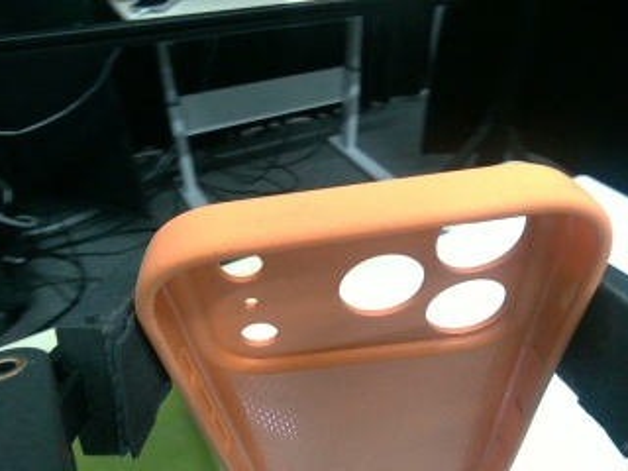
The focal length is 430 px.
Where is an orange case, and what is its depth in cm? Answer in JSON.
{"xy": [383, 389], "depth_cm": 9.5}
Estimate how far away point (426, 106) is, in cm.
163.1
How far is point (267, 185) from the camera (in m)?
1.81
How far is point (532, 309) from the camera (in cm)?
8.4
